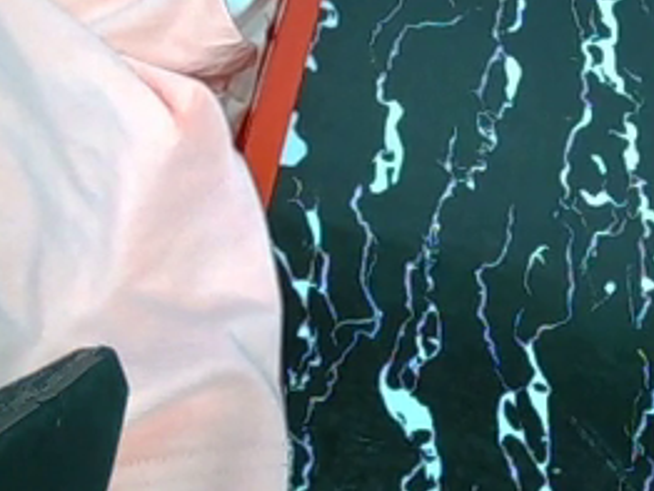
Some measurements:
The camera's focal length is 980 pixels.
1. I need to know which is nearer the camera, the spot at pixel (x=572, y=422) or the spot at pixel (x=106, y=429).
spot at pixel (x=106, y=429)
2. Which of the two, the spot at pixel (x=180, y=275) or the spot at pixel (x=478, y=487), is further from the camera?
spot at pixel (x=478, y=487)
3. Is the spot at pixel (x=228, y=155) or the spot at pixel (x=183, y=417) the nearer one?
spot at pixel (x=183, y=417)
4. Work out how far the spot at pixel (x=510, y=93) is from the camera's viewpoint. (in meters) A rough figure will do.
0.49
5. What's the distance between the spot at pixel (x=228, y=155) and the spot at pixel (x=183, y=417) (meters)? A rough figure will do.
0.10
